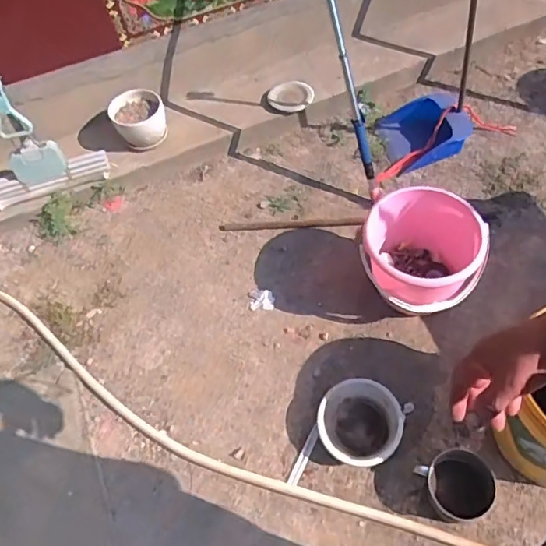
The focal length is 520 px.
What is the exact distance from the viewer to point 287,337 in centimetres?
138.9

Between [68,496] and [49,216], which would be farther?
[49,216]

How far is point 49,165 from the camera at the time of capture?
5.314 ft

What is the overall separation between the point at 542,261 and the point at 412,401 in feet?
1.766

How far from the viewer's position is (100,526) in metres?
1.223

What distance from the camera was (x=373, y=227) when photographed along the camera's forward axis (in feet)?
4.476

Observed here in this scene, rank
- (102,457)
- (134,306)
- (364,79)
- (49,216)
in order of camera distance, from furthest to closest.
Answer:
(364,79), (49,216), (134,306), (102,457)

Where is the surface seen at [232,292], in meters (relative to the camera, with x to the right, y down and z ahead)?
(-0.112, 0.053, 1.497)

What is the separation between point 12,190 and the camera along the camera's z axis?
164.8 centimetres

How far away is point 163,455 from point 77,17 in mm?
1274

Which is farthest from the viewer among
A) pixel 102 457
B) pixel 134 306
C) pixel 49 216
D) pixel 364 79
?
pixel 364 79

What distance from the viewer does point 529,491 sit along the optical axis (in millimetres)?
1134

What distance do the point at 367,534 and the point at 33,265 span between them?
1.201 m

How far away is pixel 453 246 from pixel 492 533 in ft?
2.182

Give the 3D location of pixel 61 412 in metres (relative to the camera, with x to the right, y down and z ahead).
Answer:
(-0.521, 0.342, 1.362)

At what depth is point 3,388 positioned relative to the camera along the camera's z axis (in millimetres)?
1401

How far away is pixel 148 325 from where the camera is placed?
148.4 cm

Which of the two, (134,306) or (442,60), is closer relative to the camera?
(134,306)

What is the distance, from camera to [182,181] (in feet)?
5.832

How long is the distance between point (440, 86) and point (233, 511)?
1.558 meters

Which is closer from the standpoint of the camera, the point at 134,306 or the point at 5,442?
the point at 5,442

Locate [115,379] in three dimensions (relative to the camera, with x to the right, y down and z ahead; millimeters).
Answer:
(-404, 273, 1408)

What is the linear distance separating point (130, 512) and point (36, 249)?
2.786ft
